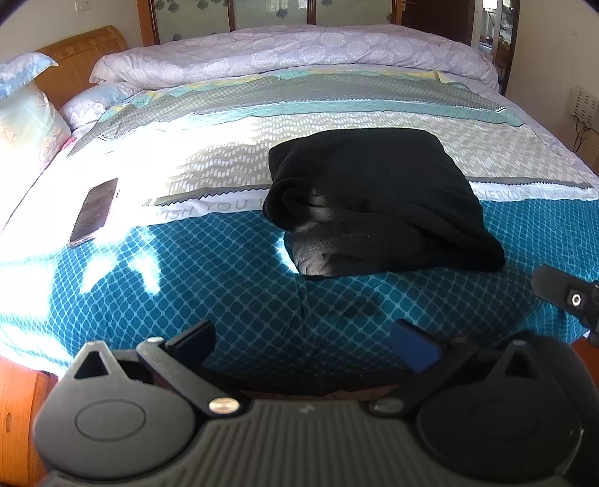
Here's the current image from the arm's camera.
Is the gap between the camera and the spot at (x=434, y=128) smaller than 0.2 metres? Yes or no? no
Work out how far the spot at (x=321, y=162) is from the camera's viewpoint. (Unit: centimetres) 24.6
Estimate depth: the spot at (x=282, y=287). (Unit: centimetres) 23.5
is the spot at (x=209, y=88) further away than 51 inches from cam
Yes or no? no
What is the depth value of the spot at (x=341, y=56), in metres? 0.871
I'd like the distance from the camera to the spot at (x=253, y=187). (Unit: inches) 13.6
